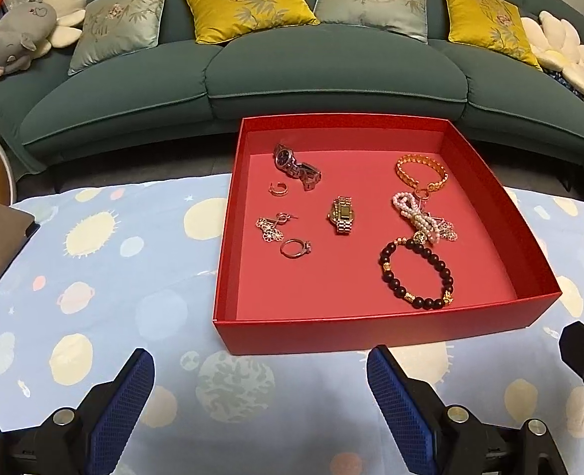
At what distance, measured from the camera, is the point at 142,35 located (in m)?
0.843

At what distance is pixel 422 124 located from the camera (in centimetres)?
31.8

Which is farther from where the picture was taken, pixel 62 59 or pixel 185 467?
pixel 62 59

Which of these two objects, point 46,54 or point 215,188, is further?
point 46,54

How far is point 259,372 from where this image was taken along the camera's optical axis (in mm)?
183

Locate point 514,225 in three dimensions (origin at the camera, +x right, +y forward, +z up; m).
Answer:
(0.189, 0.214, 0.016)

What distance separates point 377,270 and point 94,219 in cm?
28.8

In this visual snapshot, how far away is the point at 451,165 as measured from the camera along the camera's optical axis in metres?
0.319

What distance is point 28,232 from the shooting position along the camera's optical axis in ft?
0.904

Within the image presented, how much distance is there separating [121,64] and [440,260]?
1.030 m

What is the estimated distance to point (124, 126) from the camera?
0.738m

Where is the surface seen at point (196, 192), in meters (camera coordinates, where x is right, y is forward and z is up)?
(-0.096, 0.303, 0.047)

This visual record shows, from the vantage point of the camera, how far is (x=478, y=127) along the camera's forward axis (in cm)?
75.4

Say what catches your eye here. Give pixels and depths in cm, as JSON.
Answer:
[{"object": "red tray", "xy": [360, 332], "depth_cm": 16.8}]

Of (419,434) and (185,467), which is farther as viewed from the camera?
(185,467)

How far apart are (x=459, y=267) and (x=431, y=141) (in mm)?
173

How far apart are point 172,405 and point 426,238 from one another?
9.12 inches

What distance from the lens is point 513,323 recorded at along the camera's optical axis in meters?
0.180
